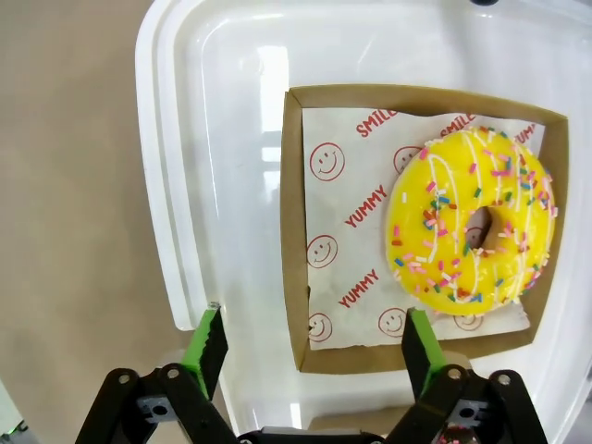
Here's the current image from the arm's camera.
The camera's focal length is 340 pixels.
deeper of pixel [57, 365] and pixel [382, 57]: Pixel [57, 365].
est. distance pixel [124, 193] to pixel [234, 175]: 7 centimetres.
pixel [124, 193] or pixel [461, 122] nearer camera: Pixel [461, 122].
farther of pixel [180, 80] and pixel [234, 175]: Pixel [234, 175].
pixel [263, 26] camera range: 14 centimetres.
